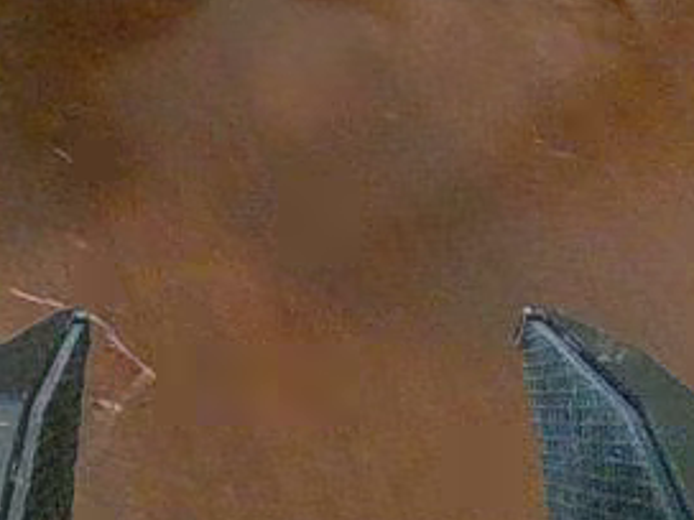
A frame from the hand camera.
Camera distance of point (x=269, y=391), in mm? Digits only.
Answer:
213
How far from the camera would you say point (x=468, y=141) is, in mm? Digits only.
Answer:
263
Which of the two, point (x=116, y=383) or point (x=605, y=80), is further from the camera?
Answer:
point (x=605, y=80)
How far from the camera would you say point (x=437, y=6) is, in mm? Digits only.
Answer:
288
How far into the scene is point (x=297, y=225), counting from the camera, in mm? Digits only.
Answer:
237
How far away from the viewer does point (x=200, y=26) sit, in mm? Digits only.
Answer:
265
How much is the distance from point (x=468, y=141) to point (x=297, y=225), in mm? Digits only.
Answer:
53
